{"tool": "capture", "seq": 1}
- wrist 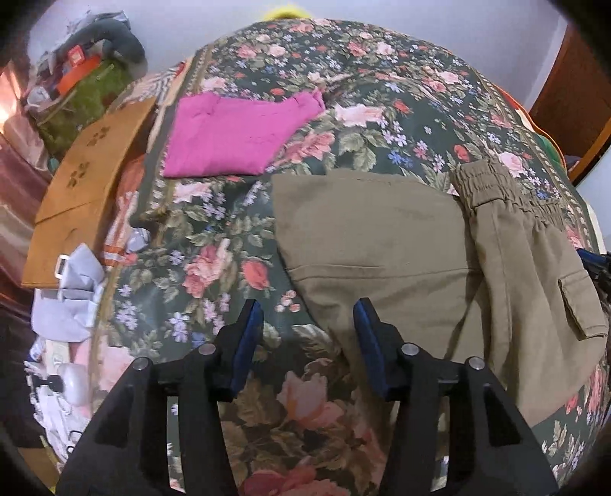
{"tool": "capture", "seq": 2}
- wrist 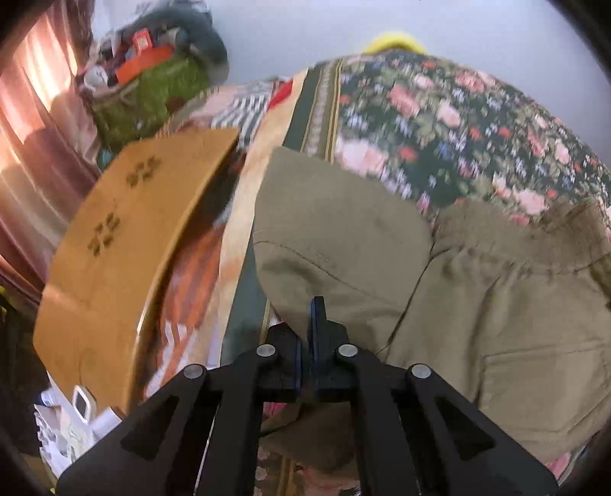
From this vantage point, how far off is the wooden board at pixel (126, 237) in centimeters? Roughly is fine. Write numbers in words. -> Twenty-five centimetres
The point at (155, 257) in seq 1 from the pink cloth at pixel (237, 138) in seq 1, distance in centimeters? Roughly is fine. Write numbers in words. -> Twenty centimetres
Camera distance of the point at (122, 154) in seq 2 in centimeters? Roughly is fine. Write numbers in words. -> Thirty-eight centimetres
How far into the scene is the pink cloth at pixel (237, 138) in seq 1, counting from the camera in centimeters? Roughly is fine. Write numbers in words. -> Thirty centimetres
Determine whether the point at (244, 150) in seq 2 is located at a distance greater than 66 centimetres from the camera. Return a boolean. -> False
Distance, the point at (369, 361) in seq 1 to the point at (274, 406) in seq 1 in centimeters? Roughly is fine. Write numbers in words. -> Seven centimetres
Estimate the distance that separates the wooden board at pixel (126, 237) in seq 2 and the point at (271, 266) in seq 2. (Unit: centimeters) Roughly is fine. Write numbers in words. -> Twenty-six centimetres
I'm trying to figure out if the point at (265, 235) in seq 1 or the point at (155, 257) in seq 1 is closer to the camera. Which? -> The point at (265, 235) in seq 1
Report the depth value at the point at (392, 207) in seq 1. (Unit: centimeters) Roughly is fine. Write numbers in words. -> Fourteen centimetres
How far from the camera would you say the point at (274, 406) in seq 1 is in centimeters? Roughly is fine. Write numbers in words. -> Eleven centimetres
